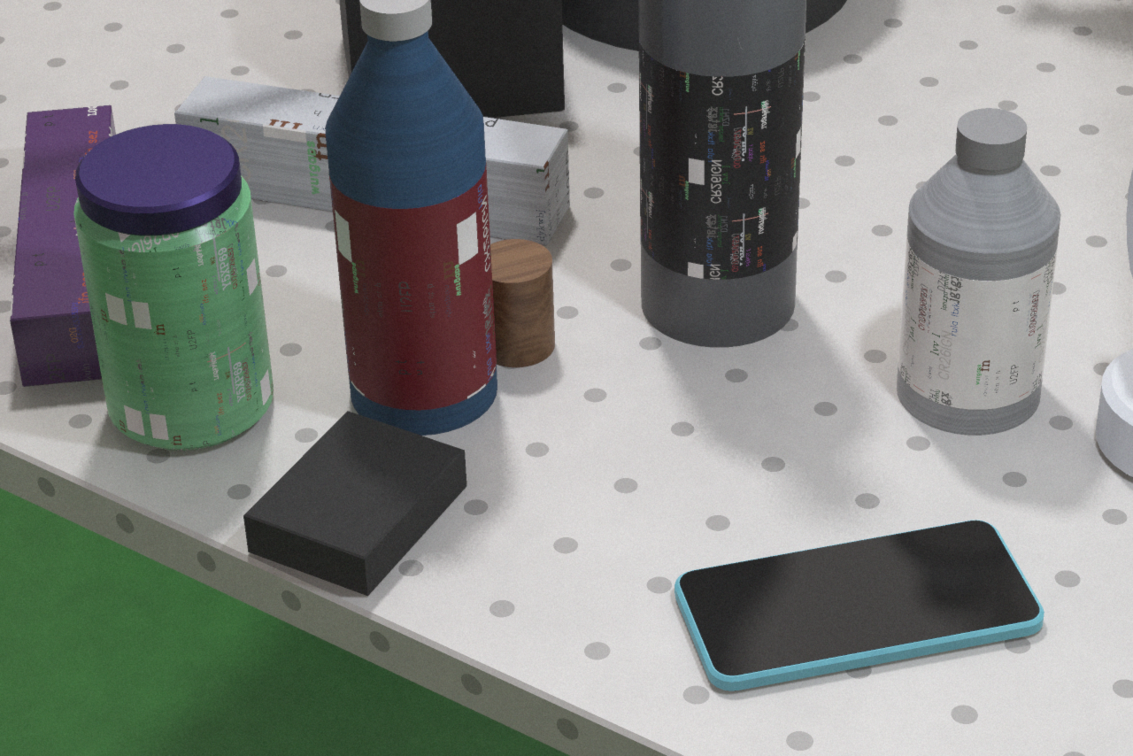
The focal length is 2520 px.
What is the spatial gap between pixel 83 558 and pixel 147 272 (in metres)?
1.358

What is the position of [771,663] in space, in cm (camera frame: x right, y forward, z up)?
(8.3, 102.7, -11.6)

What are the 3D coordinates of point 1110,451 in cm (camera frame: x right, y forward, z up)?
(24.3, 112.9, -3.3)

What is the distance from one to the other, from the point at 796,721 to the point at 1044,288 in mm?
241

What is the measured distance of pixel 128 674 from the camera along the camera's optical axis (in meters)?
2.276

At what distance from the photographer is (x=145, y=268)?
42.99 inches

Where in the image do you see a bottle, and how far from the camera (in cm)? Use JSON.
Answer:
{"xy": [978, 283], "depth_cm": 110.4}

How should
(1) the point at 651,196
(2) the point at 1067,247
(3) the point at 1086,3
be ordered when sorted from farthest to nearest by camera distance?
(3) the point at 1086,3 → (2) the point at 1067,247 → (1) the point at 651,196

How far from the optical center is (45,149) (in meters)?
1.297

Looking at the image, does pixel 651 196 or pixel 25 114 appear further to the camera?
pixel 25 114

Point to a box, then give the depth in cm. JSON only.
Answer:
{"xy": [356, 502], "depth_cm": 109.3}

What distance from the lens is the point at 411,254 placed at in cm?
110.4

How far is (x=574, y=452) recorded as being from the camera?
1152 mm

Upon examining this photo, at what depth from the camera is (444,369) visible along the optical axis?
114.5 centimetres

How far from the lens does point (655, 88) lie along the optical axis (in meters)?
1.144

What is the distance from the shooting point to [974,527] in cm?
109.1

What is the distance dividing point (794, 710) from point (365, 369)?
26.8cm

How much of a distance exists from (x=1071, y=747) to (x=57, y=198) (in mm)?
575

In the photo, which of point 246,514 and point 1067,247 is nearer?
point 246,514
